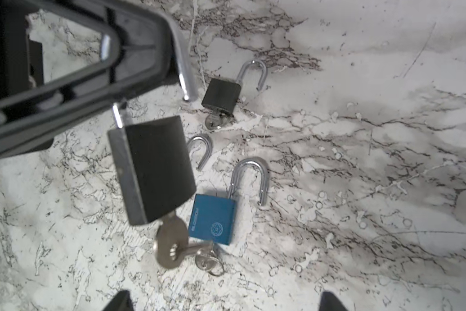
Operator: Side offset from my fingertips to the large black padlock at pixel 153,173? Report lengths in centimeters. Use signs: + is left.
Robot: 2.1
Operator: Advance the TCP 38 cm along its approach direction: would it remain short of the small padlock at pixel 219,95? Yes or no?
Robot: No.
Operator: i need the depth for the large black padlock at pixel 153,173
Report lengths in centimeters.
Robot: 9.2
